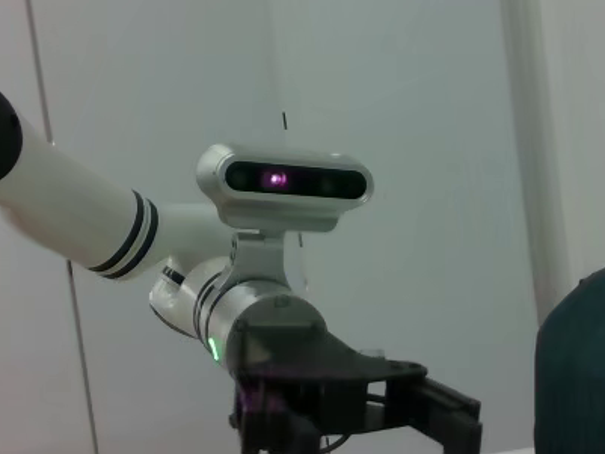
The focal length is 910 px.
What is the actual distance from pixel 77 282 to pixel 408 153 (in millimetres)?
590

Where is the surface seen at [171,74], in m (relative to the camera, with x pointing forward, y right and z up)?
(1.477, -0.209, 0.244)

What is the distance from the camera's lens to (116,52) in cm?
148.6

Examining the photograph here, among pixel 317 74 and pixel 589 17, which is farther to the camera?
pixel 317 74

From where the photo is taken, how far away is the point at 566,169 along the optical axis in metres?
1.313

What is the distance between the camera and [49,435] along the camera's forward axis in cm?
158.4

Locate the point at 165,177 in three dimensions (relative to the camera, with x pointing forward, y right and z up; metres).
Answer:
(1.498, -0.222, 0.081)

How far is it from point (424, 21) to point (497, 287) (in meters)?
0.427

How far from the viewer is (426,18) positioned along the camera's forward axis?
54.81 inches

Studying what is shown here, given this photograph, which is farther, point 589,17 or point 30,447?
point 30,447

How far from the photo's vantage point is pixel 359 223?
1448 millimetres

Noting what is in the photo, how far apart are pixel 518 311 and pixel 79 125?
0.763 meters

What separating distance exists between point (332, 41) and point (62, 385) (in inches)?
28.74

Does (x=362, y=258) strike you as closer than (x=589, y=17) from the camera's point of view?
No

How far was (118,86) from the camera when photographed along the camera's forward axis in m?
1.492

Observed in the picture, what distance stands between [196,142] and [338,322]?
36.9 cm

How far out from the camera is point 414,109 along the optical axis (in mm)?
1411

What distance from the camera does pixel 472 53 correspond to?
4.544 ft

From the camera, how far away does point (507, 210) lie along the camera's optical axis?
55.16 inches

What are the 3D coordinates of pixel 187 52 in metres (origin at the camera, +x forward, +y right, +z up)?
(1.469, -0.181, 0.278)

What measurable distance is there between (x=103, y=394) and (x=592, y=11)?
0.991 meters
